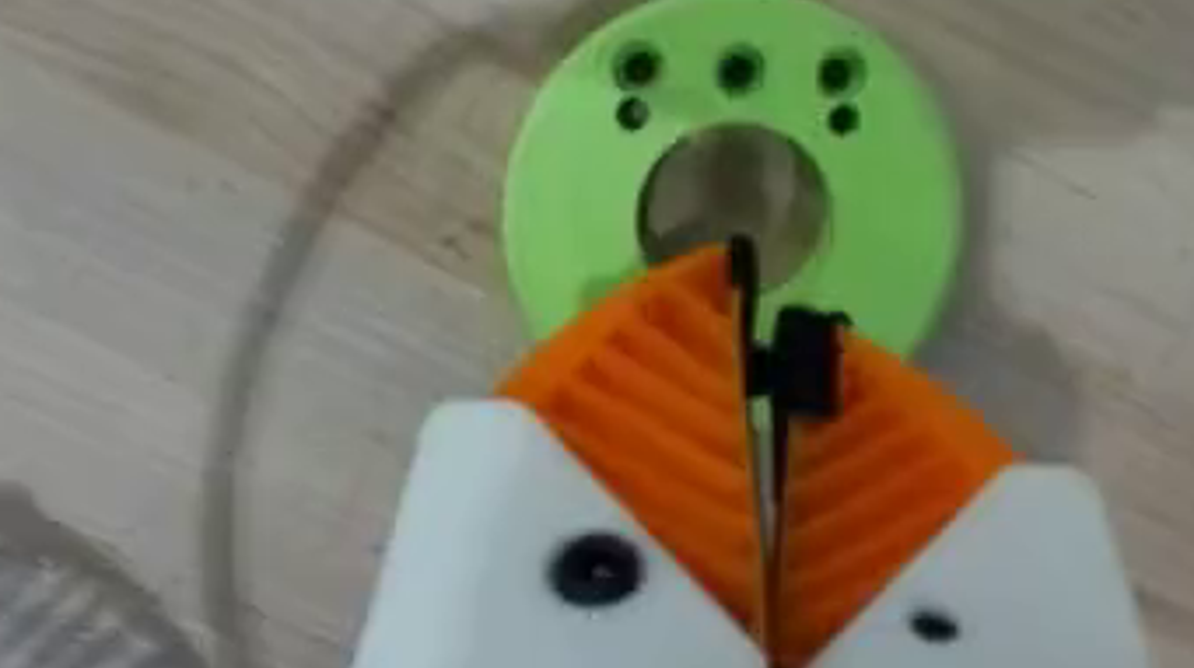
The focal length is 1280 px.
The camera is 26.1 cm above the table.
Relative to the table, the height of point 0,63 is 0.0 cm.
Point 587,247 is 2.0 cm above the table.
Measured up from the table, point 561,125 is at 2.0 cm.
